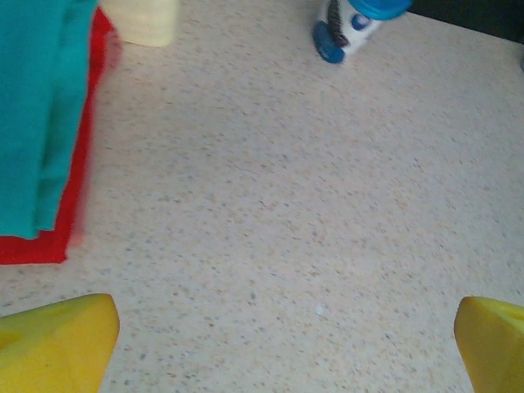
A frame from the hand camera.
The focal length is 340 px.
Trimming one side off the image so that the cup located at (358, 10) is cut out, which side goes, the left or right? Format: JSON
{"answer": "right"}
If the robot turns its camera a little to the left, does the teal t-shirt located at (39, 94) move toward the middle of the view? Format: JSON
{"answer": "yes"}
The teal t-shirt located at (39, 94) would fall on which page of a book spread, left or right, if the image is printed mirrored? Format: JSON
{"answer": "right"}
